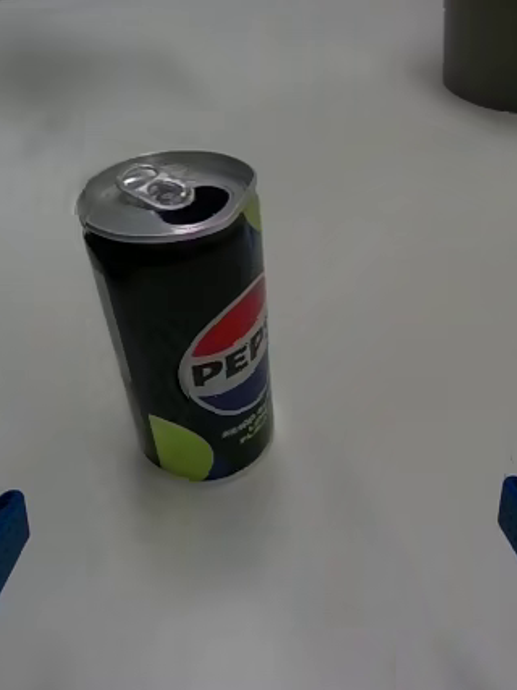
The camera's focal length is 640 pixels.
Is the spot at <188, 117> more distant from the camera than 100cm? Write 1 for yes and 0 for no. 0
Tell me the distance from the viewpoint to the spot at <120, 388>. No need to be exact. About 26cm
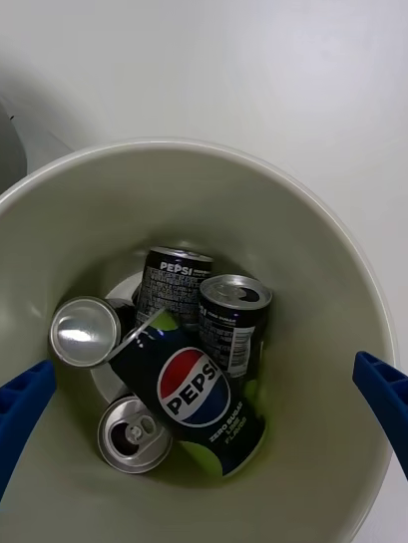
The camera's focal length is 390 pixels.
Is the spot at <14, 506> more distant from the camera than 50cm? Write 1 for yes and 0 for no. 0
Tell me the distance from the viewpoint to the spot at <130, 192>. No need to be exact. About 22cm
